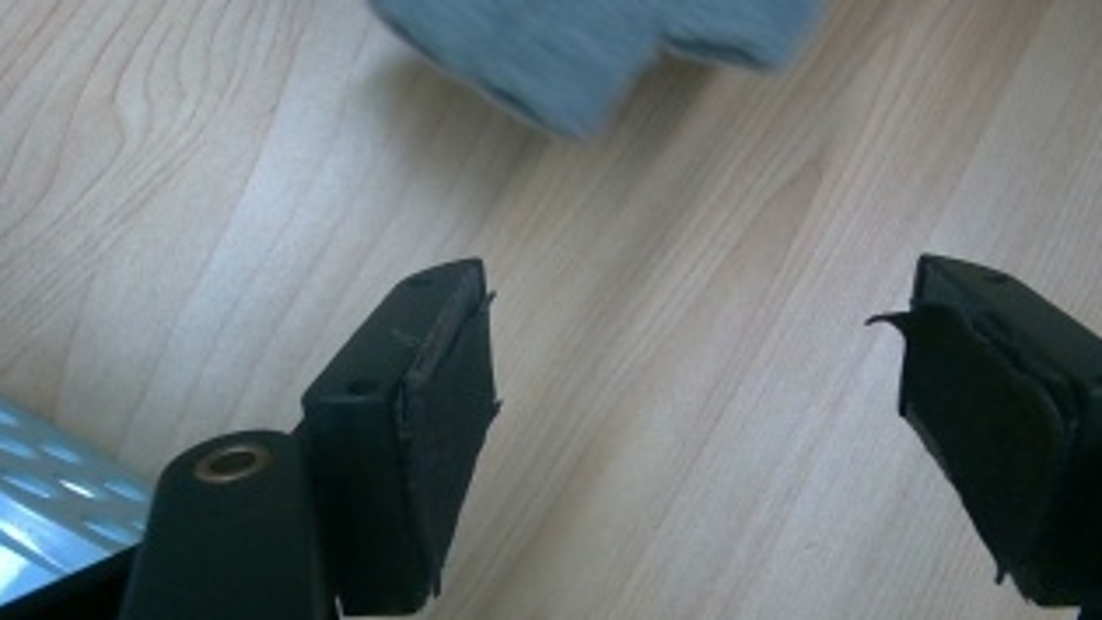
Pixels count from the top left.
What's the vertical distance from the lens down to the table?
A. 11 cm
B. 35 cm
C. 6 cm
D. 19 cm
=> D.
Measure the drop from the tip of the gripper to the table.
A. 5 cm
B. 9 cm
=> B.
